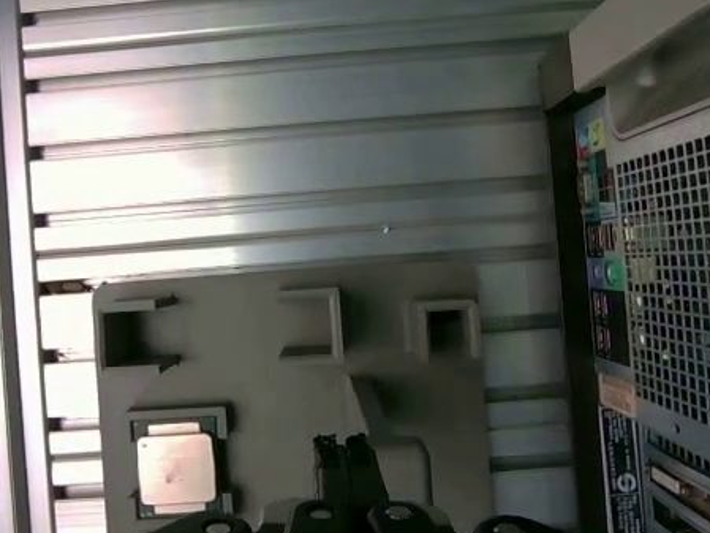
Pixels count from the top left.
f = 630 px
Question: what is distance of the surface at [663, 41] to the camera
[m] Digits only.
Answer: 0.238

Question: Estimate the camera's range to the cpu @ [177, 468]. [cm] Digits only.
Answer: 33.6

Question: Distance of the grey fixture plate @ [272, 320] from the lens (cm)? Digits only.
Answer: 35.1

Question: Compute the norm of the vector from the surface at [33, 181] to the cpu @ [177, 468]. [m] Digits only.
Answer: 0.185

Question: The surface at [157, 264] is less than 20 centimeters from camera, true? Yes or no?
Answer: No.

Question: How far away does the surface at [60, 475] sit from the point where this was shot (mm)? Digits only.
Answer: 353

